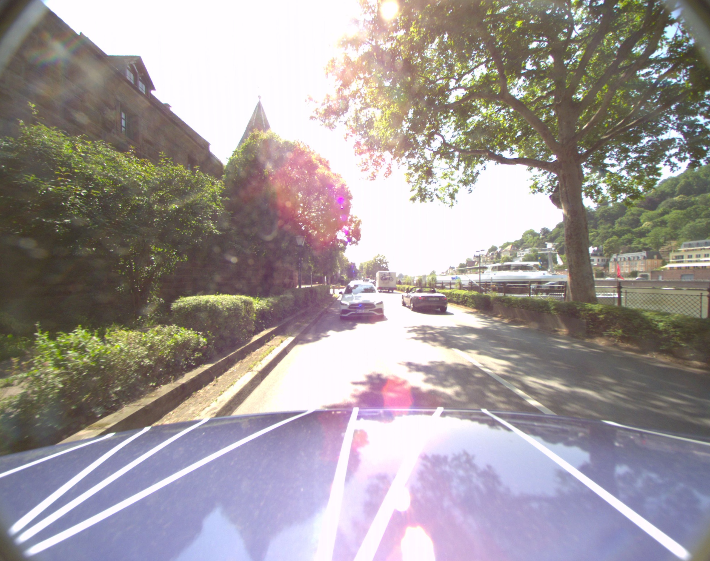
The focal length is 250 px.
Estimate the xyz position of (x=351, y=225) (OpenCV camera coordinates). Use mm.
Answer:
(-364, -4026, 17425)

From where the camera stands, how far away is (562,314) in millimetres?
7557

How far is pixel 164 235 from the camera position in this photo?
7.01 metres

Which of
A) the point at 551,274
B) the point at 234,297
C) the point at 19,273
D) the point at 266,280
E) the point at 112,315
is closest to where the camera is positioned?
the point at 19,273

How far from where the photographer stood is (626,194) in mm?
14156

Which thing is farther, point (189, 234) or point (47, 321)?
point (189, 234)

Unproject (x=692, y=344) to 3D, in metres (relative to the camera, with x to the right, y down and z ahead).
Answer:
(6.06, 1.10, 4.49)

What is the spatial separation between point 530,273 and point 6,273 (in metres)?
41.6

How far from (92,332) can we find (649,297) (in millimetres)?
17501

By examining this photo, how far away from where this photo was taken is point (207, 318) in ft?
13.5

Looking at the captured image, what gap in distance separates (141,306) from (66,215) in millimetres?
4043

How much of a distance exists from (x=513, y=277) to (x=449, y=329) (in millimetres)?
28800

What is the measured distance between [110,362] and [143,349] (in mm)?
338

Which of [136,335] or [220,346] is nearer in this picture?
[220,346]

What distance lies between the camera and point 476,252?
1998 cm

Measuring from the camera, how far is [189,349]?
344 centimetres

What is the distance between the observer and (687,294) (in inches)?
305

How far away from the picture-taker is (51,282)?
20.1 feet

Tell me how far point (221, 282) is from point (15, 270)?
33.5 ft

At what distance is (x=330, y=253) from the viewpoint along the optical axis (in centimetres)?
1932

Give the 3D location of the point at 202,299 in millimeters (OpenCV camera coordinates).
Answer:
(-6618, 695, 10721)

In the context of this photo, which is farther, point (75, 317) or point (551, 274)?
point (551, 274)

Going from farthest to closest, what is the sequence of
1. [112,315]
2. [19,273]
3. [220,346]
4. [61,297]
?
[112,315] → [61,297] → [19,273] → [220,346]
